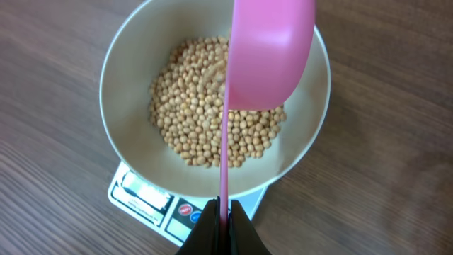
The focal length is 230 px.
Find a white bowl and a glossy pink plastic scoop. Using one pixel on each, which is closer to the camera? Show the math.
White bowl: pixel (165, 21), depth ≈ 19.9 cm
Glossy pink plastic scoop: pixel (272, 27), depth ≈ 9.3 cm
Compare the depths: 9.3 < 19.9
Answer: glossy pink plastic scoop
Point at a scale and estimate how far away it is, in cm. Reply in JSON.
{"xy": [167, 212], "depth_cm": 23.9}
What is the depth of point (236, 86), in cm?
10.5
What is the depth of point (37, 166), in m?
0.290
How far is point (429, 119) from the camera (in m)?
0.232
